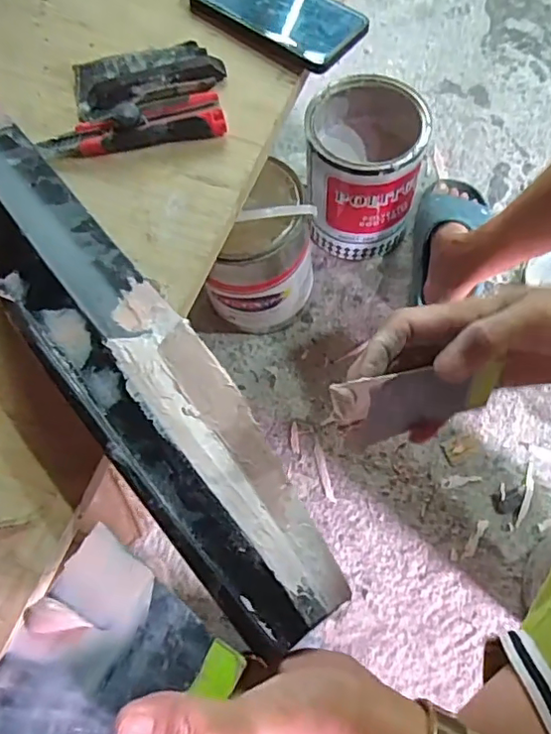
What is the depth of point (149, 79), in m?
0.49
